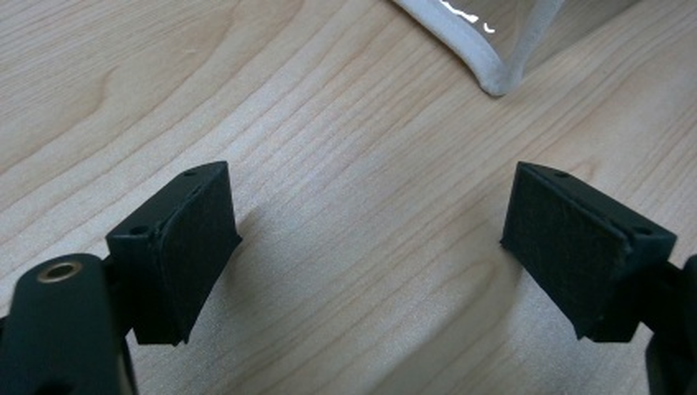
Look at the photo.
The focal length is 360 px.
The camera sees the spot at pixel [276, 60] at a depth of 14.1cm.
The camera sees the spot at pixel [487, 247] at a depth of 11.2cm.
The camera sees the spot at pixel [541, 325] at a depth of 10.3cm.
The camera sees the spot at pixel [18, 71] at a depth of 13.6cm.
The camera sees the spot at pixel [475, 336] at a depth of 10.2cm.
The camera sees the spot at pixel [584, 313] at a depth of 7.6cm.
